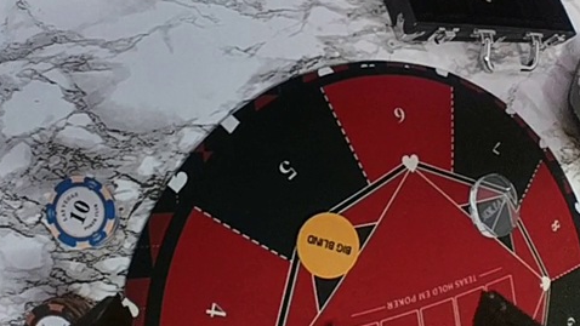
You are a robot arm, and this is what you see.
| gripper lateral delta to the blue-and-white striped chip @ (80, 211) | 11.9 centimetres to the left |
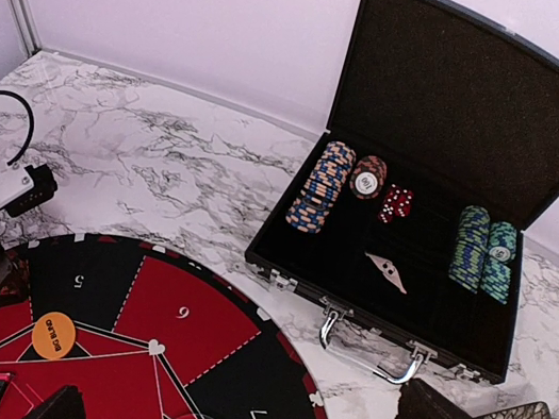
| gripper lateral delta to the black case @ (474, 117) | 25.5 centimetres to the right |
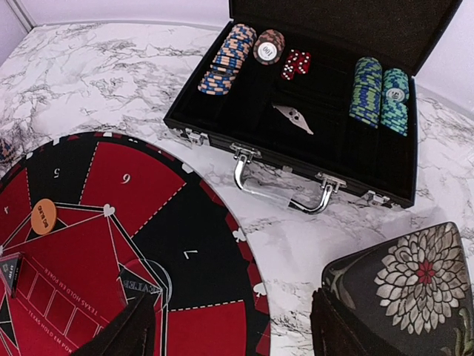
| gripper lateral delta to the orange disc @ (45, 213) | 24.4 centimetres to the left |
